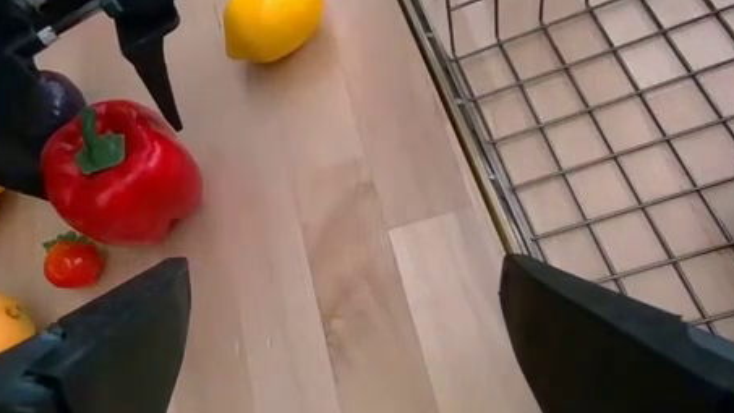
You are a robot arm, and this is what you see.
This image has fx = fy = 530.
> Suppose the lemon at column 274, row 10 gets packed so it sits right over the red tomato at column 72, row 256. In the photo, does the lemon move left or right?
left
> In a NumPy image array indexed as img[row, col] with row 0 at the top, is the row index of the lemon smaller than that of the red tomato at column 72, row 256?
yes
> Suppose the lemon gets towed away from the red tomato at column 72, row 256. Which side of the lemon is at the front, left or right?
right
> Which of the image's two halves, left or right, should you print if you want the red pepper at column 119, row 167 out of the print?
right
